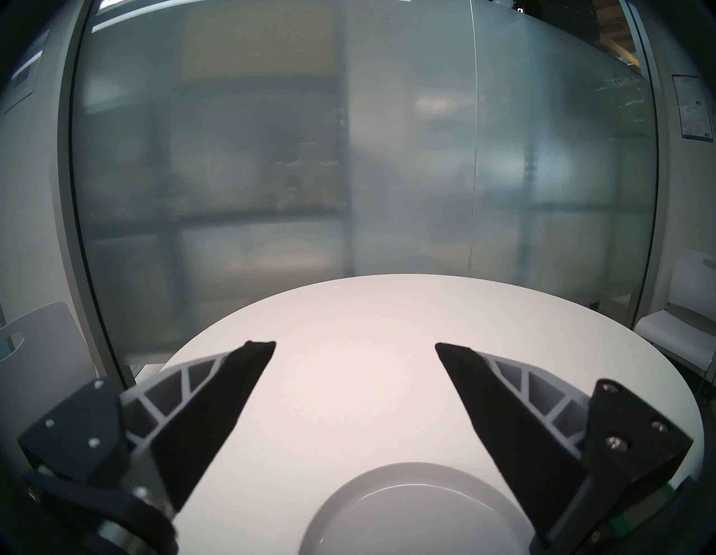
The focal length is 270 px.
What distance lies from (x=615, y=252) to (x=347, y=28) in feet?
5.179

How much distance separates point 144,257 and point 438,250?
3.358 feet

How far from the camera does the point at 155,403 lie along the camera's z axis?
62 mm

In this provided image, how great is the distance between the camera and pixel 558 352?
42.9 cm

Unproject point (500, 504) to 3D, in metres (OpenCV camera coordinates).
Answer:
(0.129, 0.205, 0.203)

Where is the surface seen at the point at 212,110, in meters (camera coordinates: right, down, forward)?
(-0.432, -0.497, 0.743)

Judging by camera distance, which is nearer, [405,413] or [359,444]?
[359,444]

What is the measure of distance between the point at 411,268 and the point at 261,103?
0.741 m

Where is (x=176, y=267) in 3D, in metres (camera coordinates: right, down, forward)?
(-0.597, -0.026, 0.856)

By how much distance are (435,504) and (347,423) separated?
0.437ft

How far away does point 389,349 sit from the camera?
46.9 cm

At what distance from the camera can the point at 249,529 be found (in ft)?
0.623

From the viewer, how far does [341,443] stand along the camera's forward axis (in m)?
0.289

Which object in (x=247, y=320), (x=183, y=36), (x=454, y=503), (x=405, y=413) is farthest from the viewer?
(x=183, y=36)

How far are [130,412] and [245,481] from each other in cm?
25.7

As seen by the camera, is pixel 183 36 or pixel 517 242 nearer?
pixel 183 36

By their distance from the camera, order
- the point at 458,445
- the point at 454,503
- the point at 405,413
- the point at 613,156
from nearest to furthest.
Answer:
the point at 454,503 < the point at 458,445 < the point at 405,413 < the point at 613,156

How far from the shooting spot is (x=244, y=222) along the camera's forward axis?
86.0cm

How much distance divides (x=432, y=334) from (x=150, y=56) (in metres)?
1.119

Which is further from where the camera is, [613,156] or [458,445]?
[613,156]

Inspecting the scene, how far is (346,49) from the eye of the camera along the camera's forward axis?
29.93 inches

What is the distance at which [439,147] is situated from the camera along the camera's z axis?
2.927 feet

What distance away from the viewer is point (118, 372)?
89.0cm
